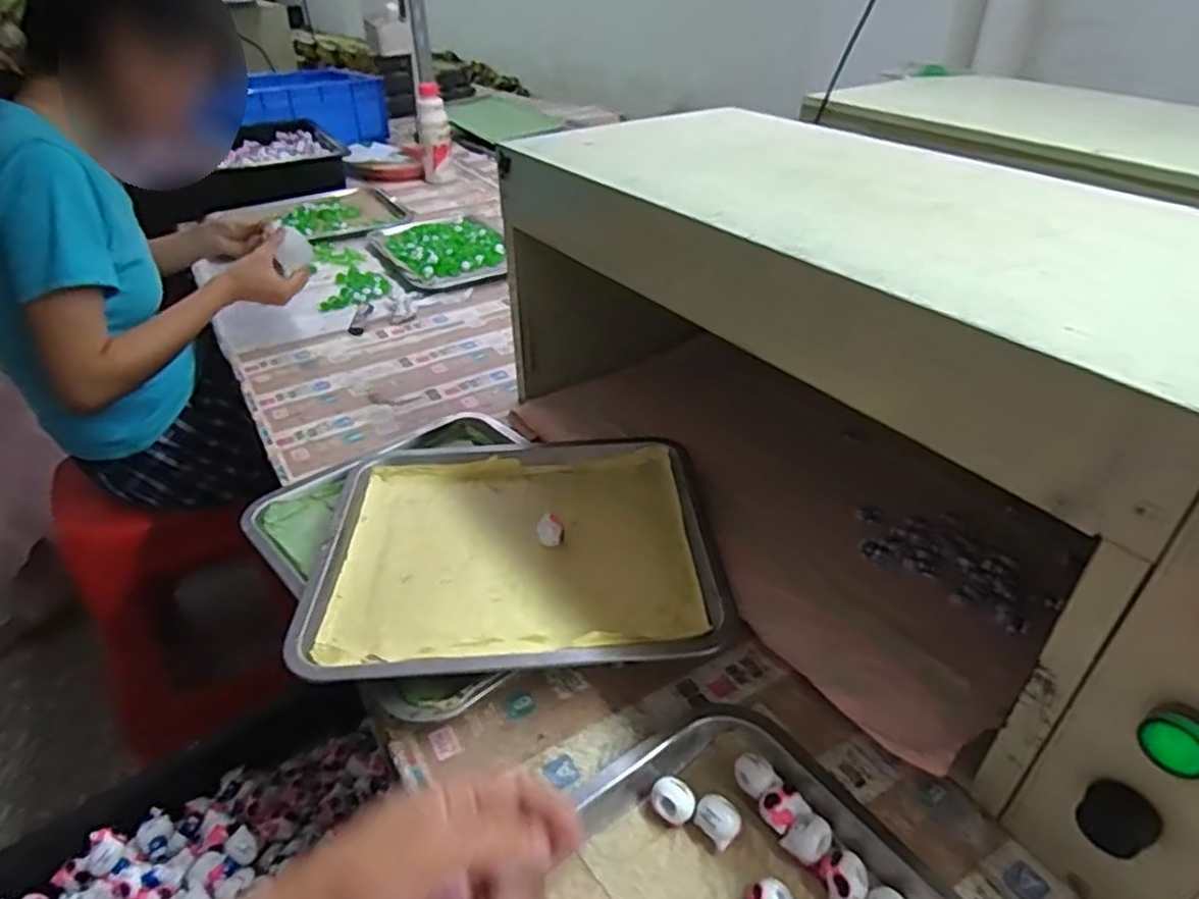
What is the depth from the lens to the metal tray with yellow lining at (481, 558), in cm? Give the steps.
Edge pixels: (284, 643), (736, 615)
Physical size across the view ≈ 37.3 cm
Size in the image = √((736 - 284)² + (643 - 615)²) = 453 px
Focal length ≈ 710 px
Distance from the camera = focal length · physical size / size in the image = 710 · 37.3 / 453 = 58.5 cm
